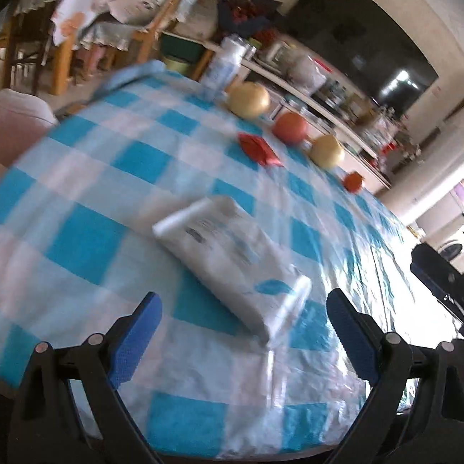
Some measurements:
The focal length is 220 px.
Query: How long is the flat white packet? No need to be exact. Write numbers in words.
Result: fifteen centimetres
